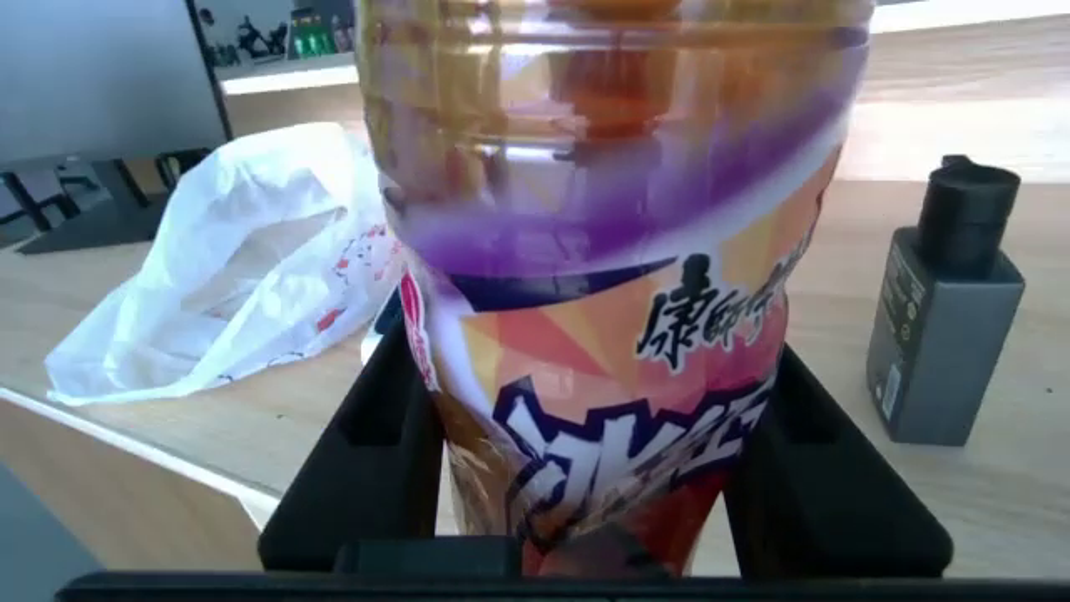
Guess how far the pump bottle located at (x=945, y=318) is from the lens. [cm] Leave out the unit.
24.9
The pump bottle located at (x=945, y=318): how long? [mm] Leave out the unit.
141
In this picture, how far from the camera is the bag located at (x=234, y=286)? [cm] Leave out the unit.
59.1
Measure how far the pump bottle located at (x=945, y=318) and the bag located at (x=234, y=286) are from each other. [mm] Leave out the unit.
617
